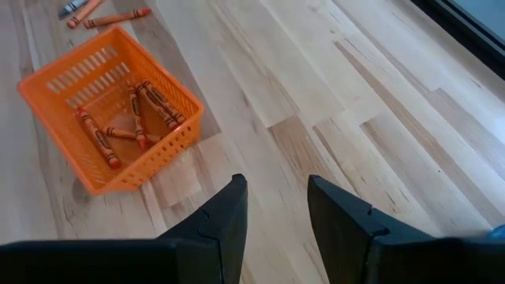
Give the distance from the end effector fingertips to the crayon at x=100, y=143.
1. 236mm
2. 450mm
1
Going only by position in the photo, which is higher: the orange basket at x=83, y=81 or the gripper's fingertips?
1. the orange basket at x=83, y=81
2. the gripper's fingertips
1
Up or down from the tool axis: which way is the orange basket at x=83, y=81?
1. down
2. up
2
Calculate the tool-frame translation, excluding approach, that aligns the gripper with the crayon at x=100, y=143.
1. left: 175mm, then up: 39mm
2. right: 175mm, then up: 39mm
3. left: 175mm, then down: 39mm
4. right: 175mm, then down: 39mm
3
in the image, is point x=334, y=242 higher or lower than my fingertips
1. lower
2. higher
1
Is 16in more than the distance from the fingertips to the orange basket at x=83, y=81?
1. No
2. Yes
2
